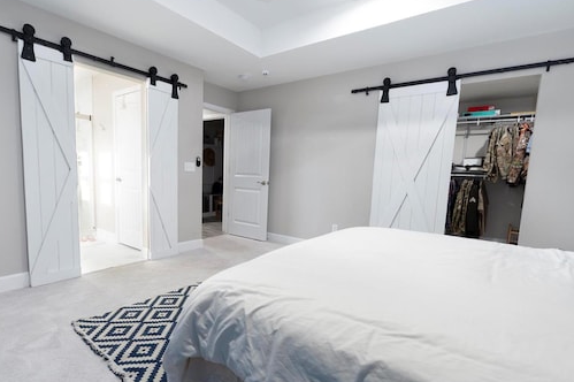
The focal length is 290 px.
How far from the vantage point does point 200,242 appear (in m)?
4.02

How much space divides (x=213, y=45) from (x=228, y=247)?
2564 millimetres

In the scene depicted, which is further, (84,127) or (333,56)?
(84,127)

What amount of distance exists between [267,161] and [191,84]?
152cm

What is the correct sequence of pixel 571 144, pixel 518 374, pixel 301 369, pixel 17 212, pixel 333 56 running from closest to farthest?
pixel 518 374 → pixel 301 369 → pixel 17 212 → pixel 571 144 → pixel 333 56

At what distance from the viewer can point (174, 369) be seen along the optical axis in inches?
42.8

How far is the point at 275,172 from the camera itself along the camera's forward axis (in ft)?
15.2

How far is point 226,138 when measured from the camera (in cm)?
499

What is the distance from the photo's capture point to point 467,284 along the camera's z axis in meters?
1.16

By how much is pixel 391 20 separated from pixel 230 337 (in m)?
2.93

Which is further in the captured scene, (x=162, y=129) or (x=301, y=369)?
(x=162, y=129)

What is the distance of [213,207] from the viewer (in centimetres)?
722

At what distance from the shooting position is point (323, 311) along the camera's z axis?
901 millimetres

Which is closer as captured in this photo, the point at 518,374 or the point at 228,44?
the point at 518,374

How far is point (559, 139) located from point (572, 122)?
16 cm

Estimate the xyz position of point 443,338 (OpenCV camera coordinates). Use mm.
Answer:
(405, 391, 774)

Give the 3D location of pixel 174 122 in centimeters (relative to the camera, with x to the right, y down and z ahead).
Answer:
(-143, -85, 357)

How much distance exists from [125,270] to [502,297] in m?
3.15

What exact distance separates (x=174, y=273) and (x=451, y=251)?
2513 millimetres

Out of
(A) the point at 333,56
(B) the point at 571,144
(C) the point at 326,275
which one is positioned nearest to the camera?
(C) the point at 326,275

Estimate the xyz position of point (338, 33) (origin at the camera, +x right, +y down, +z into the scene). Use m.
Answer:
(0.49, -1.54, 3.02)

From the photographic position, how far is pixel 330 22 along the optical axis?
10.1 ft

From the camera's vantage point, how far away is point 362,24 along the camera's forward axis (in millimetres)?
2912
